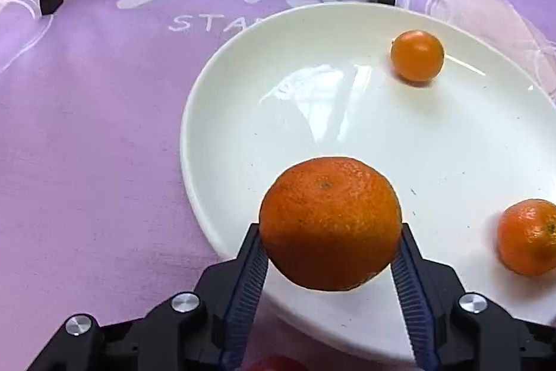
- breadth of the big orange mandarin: 0.041 meters
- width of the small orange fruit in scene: 0.040 meters
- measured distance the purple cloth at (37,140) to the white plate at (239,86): 0.142 meters
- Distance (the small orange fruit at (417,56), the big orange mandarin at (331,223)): 0.184 meters
